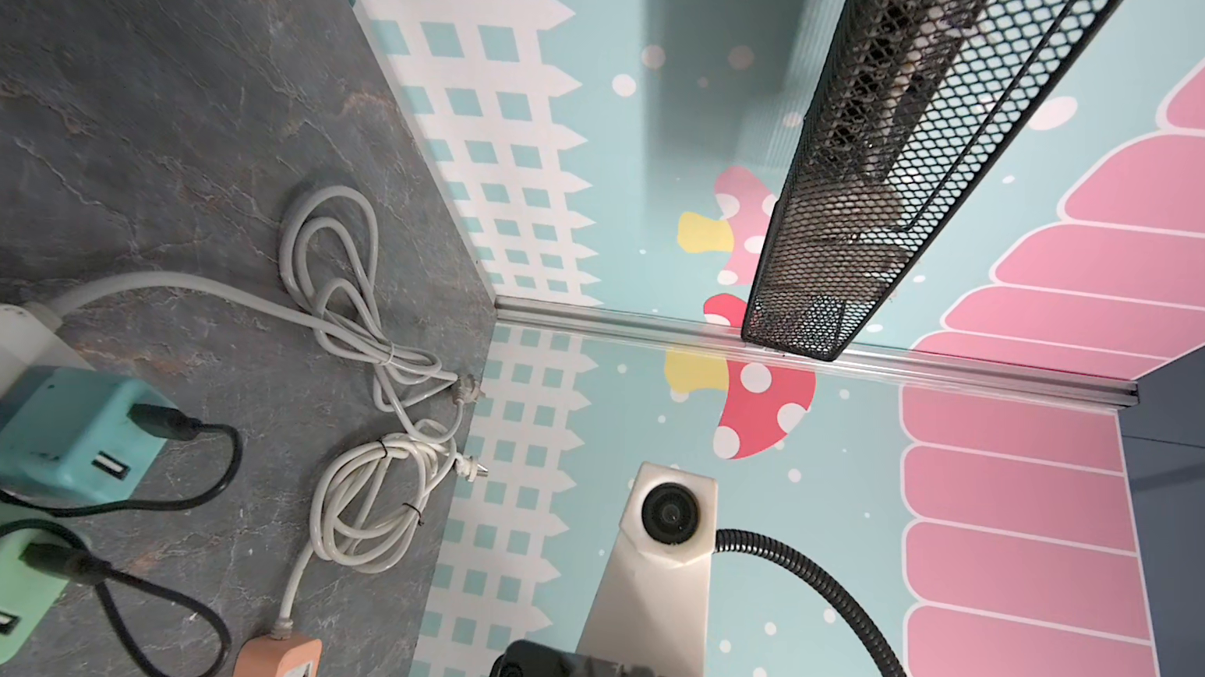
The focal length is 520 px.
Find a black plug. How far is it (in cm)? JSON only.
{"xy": [154, 420], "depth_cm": 18.7}
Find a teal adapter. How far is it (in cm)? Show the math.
Location: (71, 431)
Edges: (59, 499), (81, 370)
Size in the image = √((81 − 59)² + (499 − 370)²) = 131 px
True size ≈ 4.4 cm
Distance = focal length × true size ÷ size in the image = 520 × 4.4 ÷ 131 = 17.5 cm
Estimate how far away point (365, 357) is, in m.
0.421
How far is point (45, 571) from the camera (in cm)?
16.2
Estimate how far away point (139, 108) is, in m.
0.246
